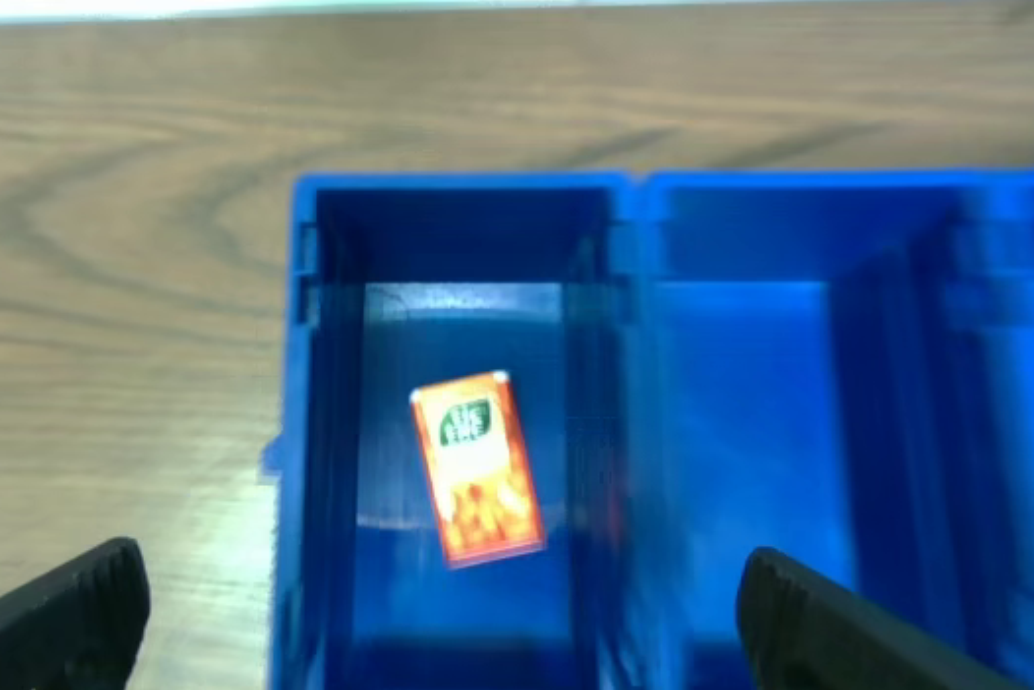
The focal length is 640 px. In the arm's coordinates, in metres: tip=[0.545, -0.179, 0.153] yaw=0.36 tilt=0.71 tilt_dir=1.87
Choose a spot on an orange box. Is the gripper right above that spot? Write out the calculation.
Orange box: pixel (474, 472)
Going straight down, the gripper lands at: (434, 539)
Offset right in the image ≈ 0.013 m
Offset up in the image ≈ 0.024 m
Image right, in the arm's axes = (cos(yaw), sin(yaw)) = (cos(0.36), sin(0.36)) = (0.936, 0.352)
Image up, in the arm's axes = (-sin(yaw), cos(yaw)) = (-0.352, 0.936)
Move = offset right × image right + offset up × image up = 0.013 × (0.936, 0.352) + 0.024 × (-0.352, 0.936) = (0.004, 0.027) m
New position = tip + move = (0.545, -0.179) + (0.004, 0.027) = (0.549, -0.152) m
Distance to move = √(0.004² + 0.027²) = 0.027 m
Lined up (within 0.02 m)? 0.027 ≥ 0.02, so no
